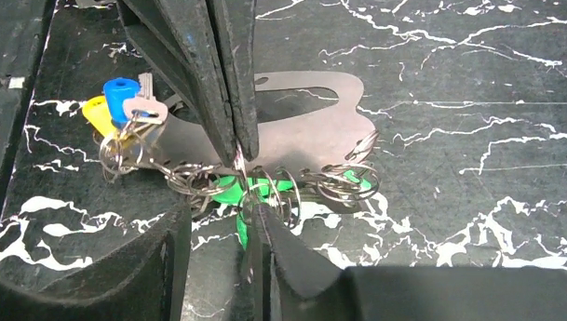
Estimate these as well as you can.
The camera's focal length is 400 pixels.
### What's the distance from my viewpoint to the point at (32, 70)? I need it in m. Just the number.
0.253

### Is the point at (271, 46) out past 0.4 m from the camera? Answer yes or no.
No

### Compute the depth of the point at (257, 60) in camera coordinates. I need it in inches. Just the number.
10.0

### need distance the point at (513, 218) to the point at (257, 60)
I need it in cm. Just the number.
16.7

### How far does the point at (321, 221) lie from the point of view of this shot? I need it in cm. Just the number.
21.7

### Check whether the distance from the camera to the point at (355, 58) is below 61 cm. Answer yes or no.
Yes

